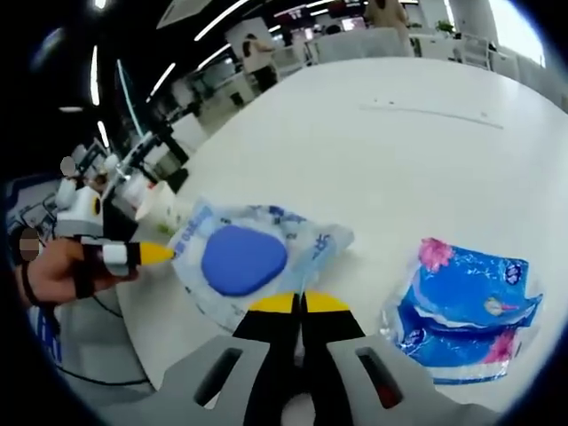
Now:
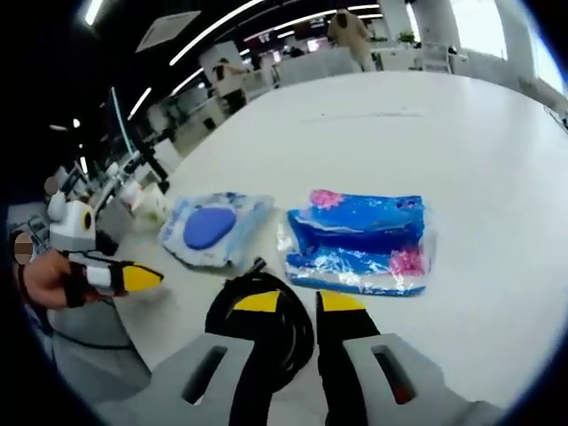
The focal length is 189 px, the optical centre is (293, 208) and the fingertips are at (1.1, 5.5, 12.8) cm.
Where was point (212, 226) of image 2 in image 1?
[247, 262]
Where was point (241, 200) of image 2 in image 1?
[295, 224]
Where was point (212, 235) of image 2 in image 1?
[248, 280]
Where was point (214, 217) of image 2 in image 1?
[250, 246]
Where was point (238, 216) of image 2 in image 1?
[290, 252]
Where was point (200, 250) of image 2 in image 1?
[227, 299]
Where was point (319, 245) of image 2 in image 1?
[425, 332]
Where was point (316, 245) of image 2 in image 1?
[420, 331]
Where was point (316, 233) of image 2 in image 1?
[433, 327]
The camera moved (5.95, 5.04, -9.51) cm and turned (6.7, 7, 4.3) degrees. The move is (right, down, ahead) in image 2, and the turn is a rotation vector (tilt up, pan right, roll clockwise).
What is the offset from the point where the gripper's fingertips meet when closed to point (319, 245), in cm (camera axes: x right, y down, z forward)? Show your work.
Match in image 1: (425, 332)
Lens distortion: too large to triangulate
Depth by eye ~ 17.4 cm
Right of the camera = (x - centre x) * depth / focal length = (319 - 293) * 17.4 / 189 = 2.4 cm
Down from the camera = (y - centre y) * depth / focal length = (245 - 208) * 17.4 / 189 = 3.4 cm
From the fingertips = (right, down, depth) - fingertips = (2.4, 3.4, 17.4) - (1.1, 5.5, 12.8) = (1.3, -2.1, 4.6) cm
Between the fingers? no
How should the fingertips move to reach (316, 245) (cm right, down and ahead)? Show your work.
Match in image 1: (420, 331)
Lens distortion: too large to triangulate
Depth by eye ~ 17.6 cm
Right of the camera = (x - centre x) * depth / focal length = (316 - 293) * 17.6 / 189 = 2.1 cm
Down from the camera = (y - centre y) * depth / focal length = (245 - 208) * 17.6 / 189 = 3.4 cm
From the fingertips = (right, down, depth) - fingertips = (2.1, 3.4, 17.6) - (1.1, 5.5, 12.8) = (1.0, -2.1, 4.8) cm
Between the fingers? no
